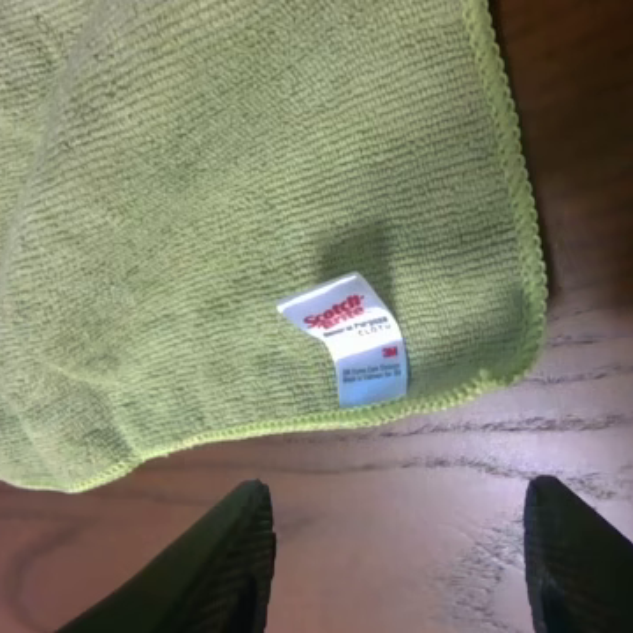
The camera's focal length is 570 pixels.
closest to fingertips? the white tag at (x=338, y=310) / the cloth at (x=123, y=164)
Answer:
The closer one is the white tag.
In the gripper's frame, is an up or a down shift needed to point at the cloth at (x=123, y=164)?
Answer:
It's up in the gripper's frame.
